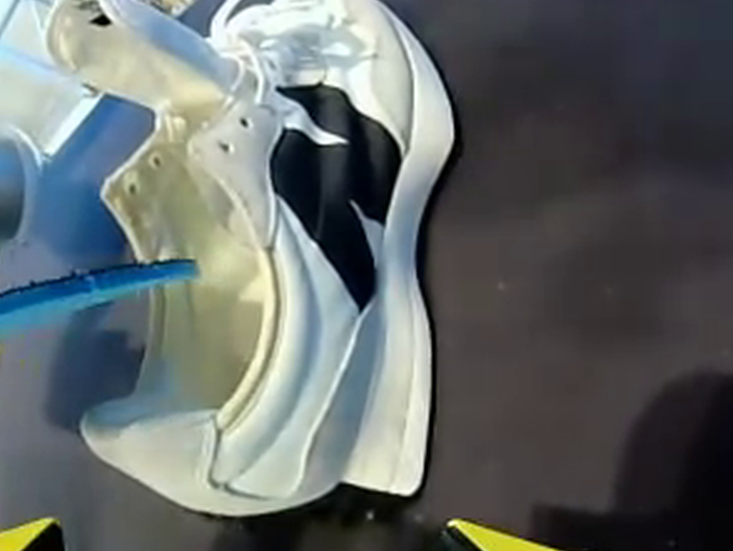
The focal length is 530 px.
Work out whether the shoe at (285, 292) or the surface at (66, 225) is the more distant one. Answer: The surface at (66, 225) is farther.
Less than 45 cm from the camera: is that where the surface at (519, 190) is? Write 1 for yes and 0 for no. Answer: 1
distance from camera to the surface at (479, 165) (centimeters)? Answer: It's about 23.1 cm away.
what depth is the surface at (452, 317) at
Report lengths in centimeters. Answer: Maybe 21.7 cm.
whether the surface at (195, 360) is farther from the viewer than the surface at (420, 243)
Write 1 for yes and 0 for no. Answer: 0
